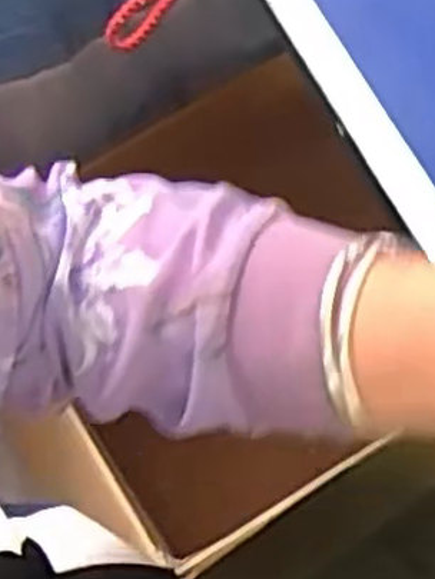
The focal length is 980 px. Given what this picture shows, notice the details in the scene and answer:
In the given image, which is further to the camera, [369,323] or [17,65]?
[17,65]

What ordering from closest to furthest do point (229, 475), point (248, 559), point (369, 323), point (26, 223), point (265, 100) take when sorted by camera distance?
point (369, 323)
point (26, 223)
point (248, 559)
point (265, 100)
point (229, 475)

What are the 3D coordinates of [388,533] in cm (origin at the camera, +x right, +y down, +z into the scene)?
(14.7, 20.8, 86.4)

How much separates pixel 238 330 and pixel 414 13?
20.7 centimetres

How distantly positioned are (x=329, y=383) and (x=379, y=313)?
0.036 meters

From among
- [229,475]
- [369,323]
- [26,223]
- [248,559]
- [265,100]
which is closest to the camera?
[369,323]

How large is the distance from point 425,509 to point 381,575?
68mm

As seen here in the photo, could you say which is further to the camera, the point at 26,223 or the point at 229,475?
the point at 229,475

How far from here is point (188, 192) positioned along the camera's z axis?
387 mm

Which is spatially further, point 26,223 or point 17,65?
point 17,65

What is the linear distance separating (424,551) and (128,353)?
1.852 ft

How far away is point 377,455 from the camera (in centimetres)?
62.3

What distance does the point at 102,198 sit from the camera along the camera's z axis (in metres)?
0.387

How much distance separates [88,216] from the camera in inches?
14.94

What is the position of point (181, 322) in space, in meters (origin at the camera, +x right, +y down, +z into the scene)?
(-0.013, 0.011, 0.358)

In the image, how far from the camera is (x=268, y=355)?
343mm

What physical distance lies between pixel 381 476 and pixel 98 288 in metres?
0.321

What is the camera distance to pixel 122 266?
0.368 metres

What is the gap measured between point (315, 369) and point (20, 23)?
393 millimetres

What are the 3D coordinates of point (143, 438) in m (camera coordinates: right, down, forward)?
(-0.067, 0.135, 0.934)

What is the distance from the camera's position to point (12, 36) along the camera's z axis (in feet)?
2.124

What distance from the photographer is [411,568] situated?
0.861 meters

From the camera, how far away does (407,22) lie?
0.460 m
